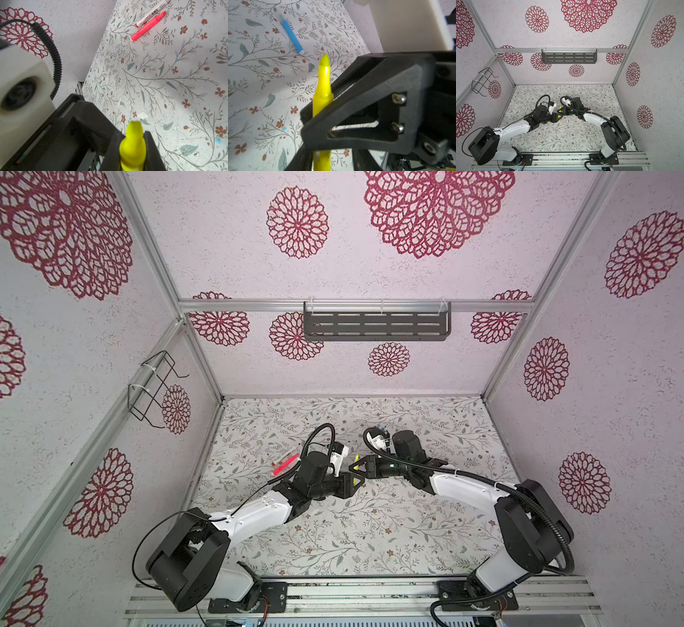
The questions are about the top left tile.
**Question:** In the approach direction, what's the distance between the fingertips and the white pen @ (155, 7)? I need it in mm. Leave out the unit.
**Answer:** 283

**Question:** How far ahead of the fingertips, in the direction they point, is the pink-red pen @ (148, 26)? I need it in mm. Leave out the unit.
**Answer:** 275

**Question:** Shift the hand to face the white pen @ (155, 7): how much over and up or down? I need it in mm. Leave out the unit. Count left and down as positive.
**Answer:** [-62, -71]

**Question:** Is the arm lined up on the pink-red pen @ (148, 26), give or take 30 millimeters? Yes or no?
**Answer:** No

